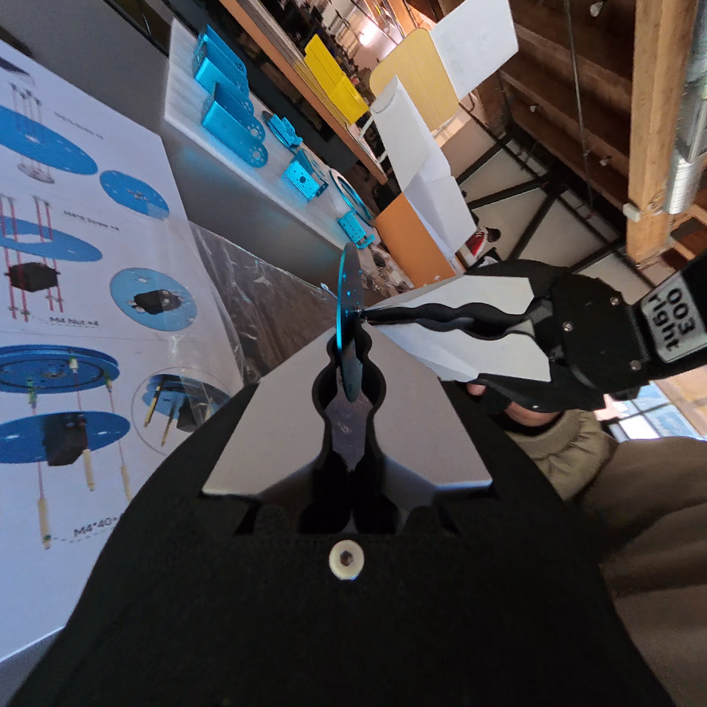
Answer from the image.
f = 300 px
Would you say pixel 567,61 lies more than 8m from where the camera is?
no

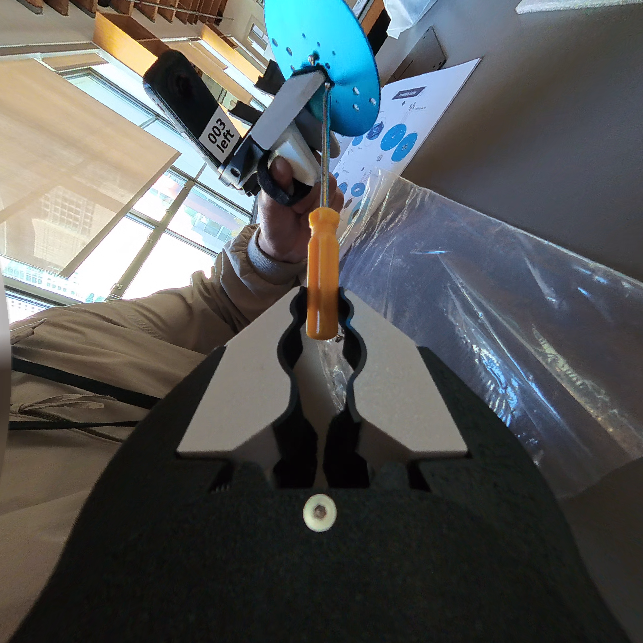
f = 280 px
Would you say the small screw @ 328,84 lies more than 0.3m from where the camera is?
no

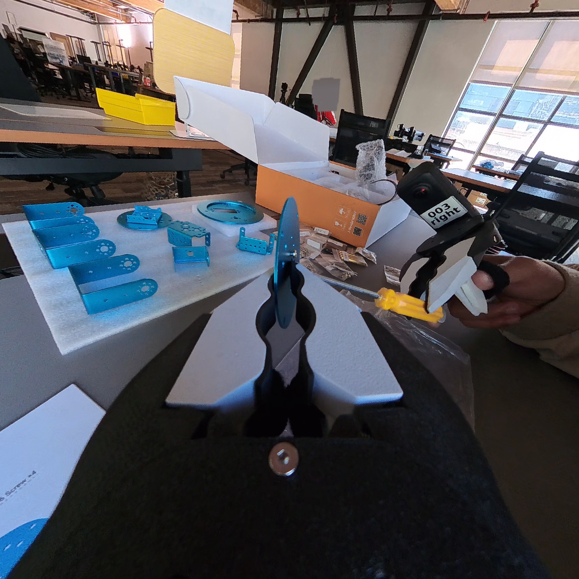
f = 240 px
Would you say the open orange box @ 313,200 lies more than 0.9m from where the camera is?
no

